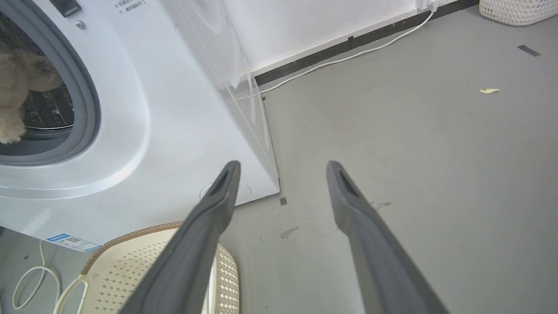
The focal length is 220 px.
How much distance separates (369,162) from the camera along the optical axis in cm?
52.7

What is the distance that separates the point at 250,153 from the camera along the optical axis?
393mm

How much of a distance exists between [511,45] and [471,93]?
0.255 metres

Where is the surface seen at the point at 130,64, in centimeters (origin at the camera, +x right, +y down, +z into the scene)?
(-17.3, -10.6, 24.9)

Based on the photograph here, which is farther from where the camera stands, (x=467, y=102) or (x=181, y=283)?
(x=467, y=102)

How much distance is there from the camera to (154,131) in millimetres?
320

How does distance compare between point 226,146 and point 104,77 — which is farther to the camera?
point 226,146

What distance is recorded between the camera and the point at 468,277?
0.335m

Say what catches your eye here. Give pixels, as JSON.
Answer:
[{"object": "white cord", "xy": [340, 61]}, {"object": "white woven bin", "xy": [519, 10]}]

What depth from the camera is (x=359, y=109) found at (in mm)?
638

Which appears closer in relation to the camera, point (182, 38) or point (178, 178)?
point (182, 38)

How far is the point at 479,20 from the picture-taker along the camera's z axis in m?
0.702

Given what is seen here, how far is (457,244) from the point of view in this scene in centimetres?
36.9

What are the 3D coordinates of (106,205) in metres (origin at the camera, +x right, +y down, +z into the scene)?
(-0.358, 0.109, 0.441)

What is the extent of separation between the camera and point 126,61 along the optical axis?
10.23 inches

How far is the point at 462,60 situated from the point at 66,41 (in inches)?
35.88

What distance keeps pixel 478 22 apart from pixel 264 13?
744 millimetres

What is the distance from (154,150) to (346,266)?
406mm
